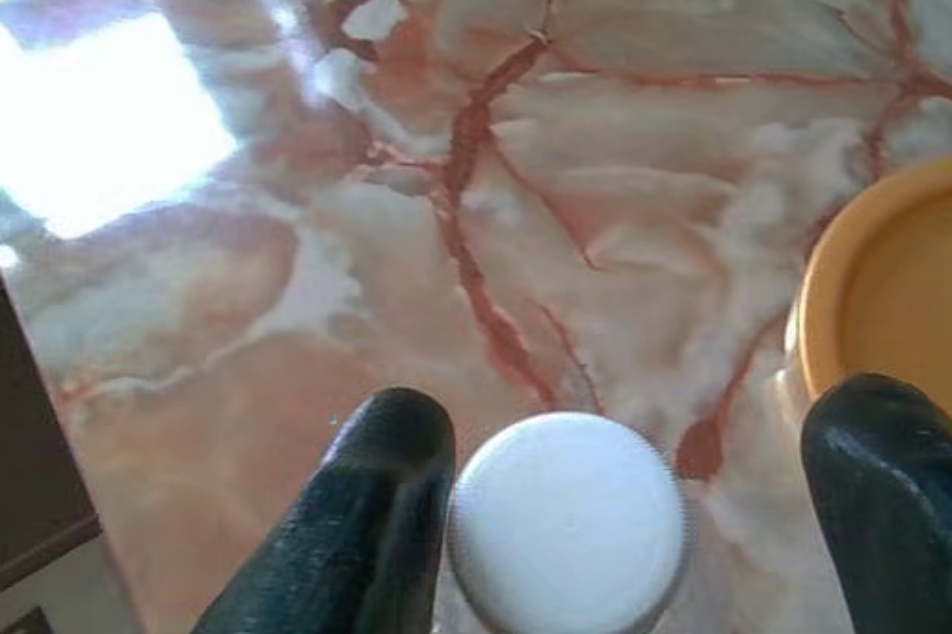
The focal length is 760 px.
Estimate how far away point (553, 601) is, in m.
0.09
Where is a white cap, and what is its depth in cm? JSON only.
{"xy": [568, 532], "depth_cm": 9.4}
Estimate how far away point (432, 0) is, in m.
0.32
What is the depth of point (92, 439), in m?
0.23
